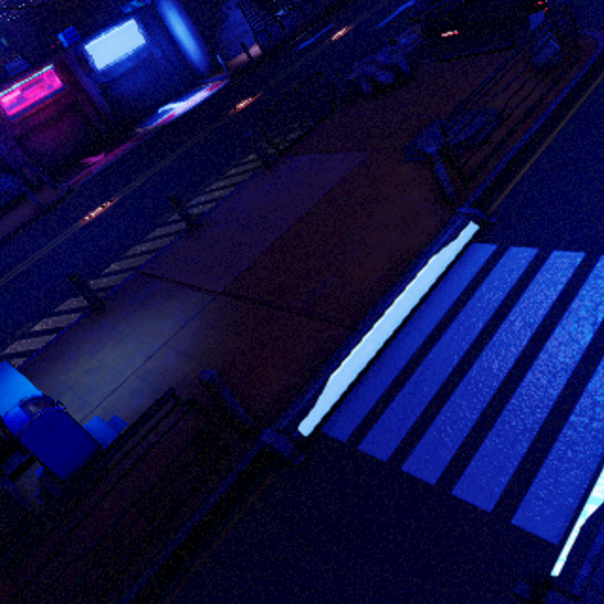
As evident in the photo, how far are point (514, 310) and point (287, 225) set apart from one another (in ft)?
19.9

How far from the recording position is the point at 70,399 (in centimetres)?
1141

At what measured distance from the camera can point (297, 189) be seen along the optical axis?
13952 millimetres

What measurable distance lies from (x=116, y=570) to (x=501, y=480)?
4.46 metres

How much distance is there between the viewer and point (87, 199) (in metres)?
24.1

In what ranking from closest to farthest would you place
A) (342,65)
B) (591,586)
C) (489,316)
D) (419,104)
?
1. (591,586)
2. (489,316)
3. (419,104)
4. (342,65)

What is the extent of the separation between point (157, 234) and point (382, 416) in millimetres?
10998

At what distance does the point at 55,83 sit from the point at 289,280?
83.6ft

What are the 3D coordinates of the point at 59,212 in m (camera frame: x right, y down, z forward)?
(-9.49, -3.70, 24.62)

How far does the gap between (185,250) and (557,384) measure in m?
9.81

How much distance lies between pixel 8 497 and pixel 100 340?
4.37 metres

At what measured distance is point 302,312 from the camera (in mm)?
9784

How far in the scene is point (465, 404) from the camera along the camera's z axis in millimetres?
6958

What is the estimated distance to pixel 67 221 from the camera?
74.8ft

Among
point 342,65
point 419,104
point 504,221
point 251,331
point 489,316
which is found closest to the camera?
point 489,316

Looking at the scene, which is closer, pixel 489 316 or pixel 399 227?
pixel 489 316

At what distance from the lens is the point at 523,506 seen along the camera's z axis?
572cm

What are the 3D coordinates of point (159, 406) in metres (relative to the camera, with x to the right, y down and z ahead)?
(-1.62, 1.16, 7.37)

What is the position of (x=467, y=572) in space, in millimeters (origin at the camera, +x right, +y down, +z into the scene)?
(1495, 2371, 5560)

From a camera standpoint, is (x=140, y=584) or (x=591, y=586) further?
(x=140, y=584)

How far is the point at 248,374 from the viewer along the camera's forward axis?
923 cm

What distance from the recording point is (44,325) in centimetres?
1551

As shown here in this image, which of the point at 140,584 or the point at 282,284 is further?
the point at 282,284
